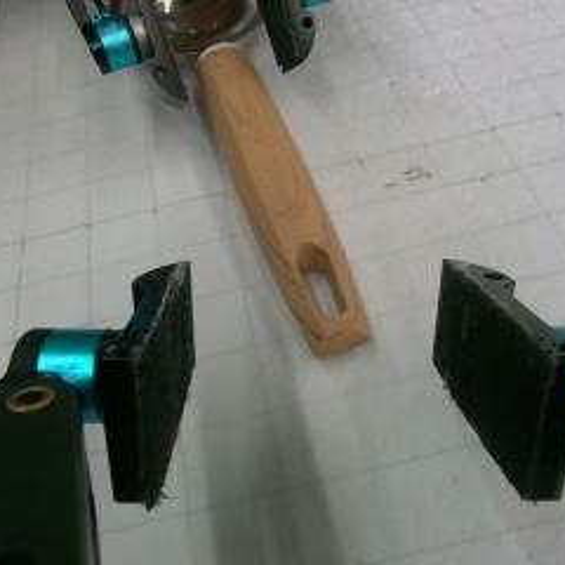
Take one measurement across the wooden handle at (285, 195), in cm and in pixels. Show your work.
Physical size ≈ 2.1 cm
Opposite edges: (245, 213), (312, 184)
Size in pixels = √((312 - 245)² + (213 - 184)²) = 73 px
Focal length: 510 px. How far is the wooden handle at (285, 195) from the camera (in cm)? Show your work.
Depth = focal length · physical size / size in pixels = 510 · 2.1 / 73 = 14.7 cm
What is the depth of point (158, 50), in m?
0.161
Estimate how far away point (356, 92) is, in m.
0.193
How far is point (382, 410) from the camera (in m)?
0.130
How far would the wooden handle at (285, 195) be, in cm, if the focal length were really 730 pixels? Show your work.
Depth = focal length · physical size / size in pixels = 730 · 2.1 / 73 = 21.0 cm
